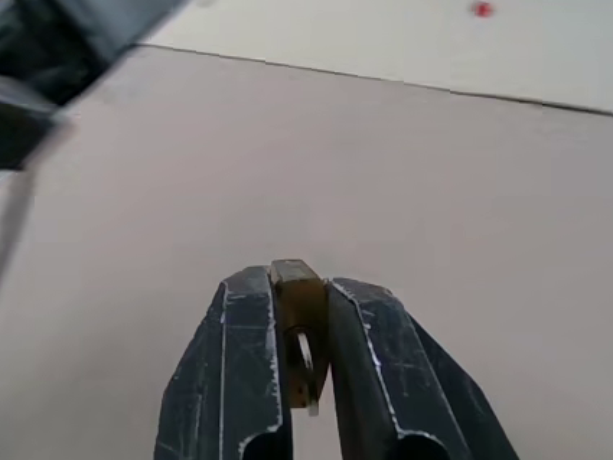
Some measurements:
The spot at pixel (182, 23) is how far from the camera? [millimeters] Somewhere near 638 mm.
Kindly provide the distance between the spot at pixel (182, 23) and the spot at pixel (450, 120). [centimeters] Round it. Roughly 42 cm.
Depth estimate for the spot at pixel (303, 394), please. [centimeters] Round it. 10 cm.
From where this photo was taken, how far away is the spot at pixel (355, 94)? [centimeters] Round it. 37 cm, roughly.
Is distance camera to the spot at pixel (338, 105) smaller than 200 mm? nope
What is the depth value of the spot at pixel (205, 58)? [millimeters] The spot at pixel (205, 58) sits about 536 mm away.
